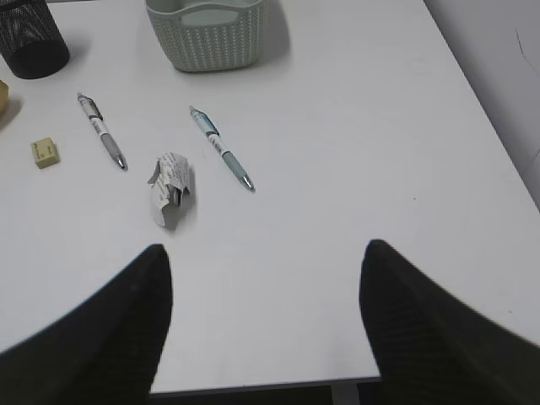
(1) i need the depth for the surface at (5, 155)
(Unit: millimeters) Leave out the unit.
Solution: 460
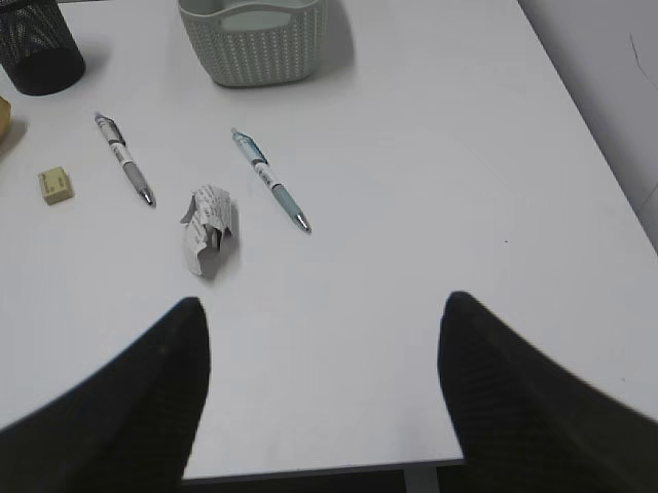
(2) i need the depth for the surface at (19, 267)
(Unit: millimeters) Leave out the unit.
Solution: 406
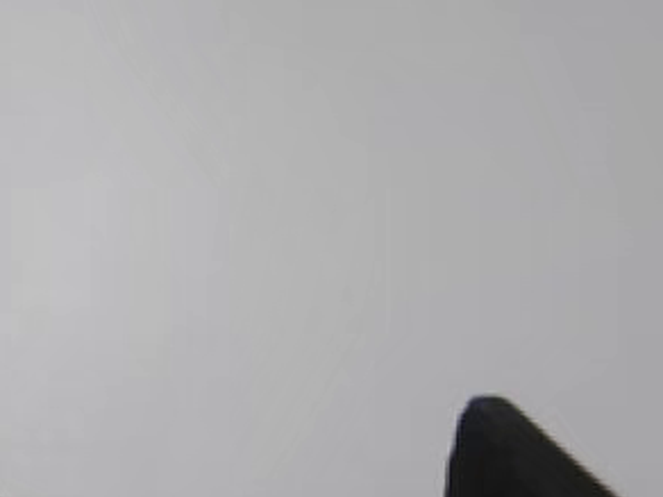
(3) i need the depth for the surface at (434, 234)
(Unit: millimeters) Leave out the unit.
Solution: 351
